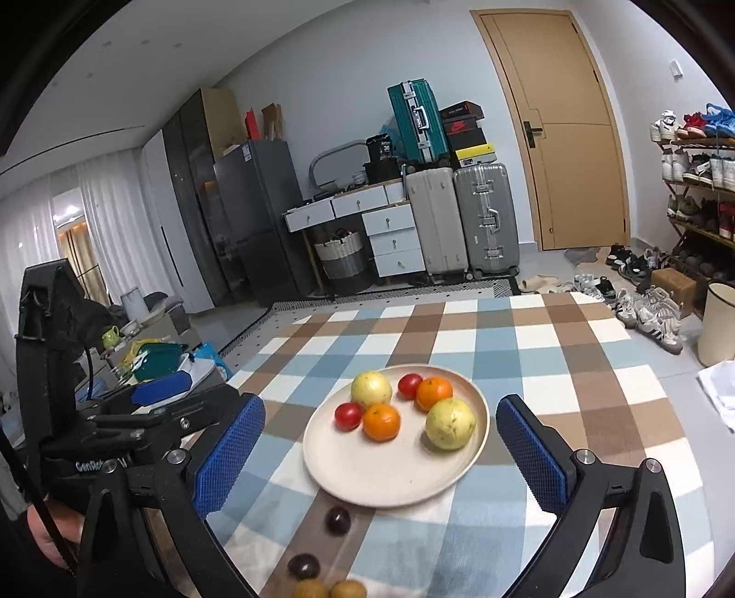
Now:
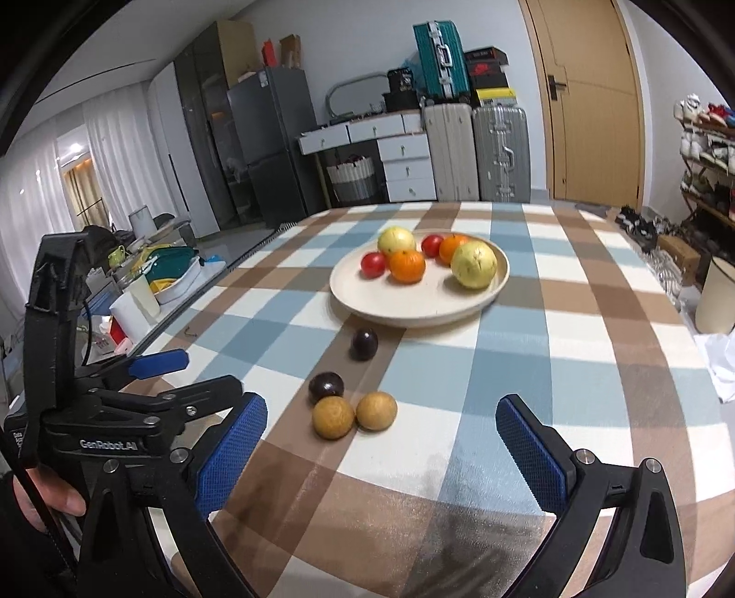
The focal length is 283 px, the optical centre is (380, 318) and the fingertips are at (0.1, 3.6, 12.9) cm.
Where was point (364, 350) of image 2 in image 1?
[337, 528]
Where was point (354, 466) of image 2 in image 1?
out of view
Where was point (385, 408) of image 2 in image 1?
[354, 596]
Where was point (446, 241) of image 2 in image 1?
[424, 385]
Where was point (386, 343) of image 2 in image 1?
[359, 518]
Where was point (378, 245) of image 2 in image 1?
[351, 393]
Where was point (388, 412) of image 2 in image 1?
out of view
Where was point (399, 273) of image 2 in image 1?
[373, 432]
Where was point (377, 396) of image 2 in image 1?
[346, 586]
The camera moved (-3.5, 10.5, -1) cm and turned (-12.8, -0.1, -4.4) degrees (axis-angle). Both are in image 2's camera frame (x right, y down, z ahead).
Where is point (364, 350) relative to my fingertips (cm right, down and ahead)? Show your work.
In image 1: (337, 528)
Lens distortion: too large to triangulate
Depth by eye ≈ 23.7 cm
Right of the camera = (x - centre x) * depth / focal length = (364 - 380) * 23.7 / 283 = -1.3 cm
Down from the camera = (y - centre y) * depth / focal length = (350 - 318) * 23.7 / 283 = 2.7 cm
Offset = (right, down, depth) - fingertips = (-1.3, 2.7, 23.7) - (0.1, 3.6, 12.9) = (-1.4, -0.9, 10.8) cm
Between the fingers? no
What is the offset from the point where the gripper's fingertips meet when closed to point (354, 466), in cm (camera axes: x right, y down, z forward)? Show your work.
In image 1: out of view, so can't triangulate
Depth by eye ≈ 16.6 cm
Right of the camera ≈ -1.7 cm
Down from the camera ≈ 9.6 cm
Offset = (right, down, depth) - fingertips = (-1.7, 9.6, 16.6) - (0.1, 3.6, 12.9) = (-1.8, 6.0, 3.7) cm
Between the fingers? no
